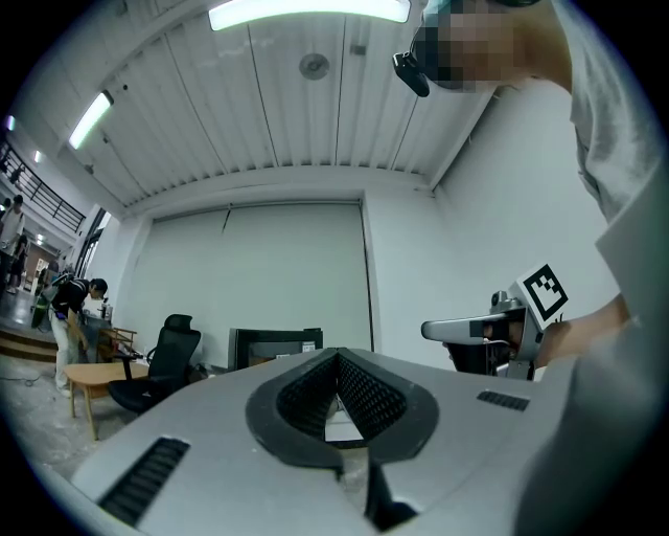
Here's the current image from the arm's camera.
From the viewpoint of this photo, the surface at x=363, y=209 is 6.1 feet away.
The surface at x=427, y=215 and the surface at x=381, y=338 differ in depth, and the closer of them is the surface at x=381, y=338.
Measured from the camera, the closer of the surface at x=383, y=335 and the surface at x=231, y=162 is the surface at x=383, y=335.
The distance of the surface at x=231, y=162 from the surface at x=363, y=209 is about 5.9 feet.
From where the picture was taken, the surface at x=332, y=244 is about 5.7 feet away.
